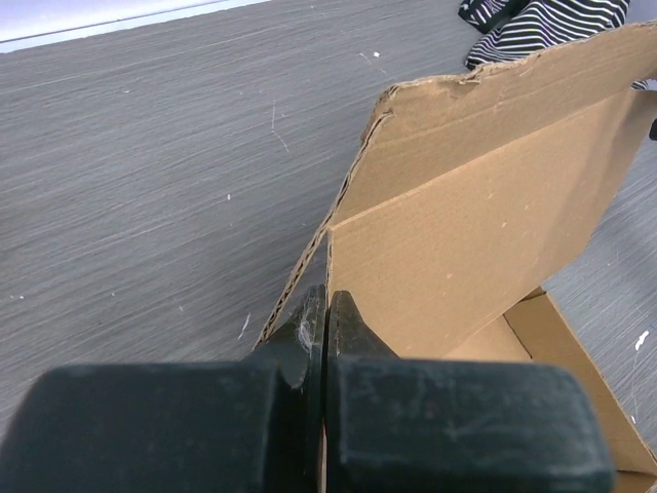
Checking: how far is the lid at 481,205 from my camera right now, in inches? 7.9 in
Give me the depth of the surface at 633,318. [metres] 0.466 m
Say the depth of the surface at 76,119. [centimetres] 36.8 cm
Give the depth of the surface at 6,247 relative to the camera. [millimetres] 322 mm
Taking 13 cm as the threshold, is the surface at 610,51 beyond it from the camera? yes
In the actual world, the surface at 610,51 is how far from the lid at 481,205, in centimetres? 8.3 cm
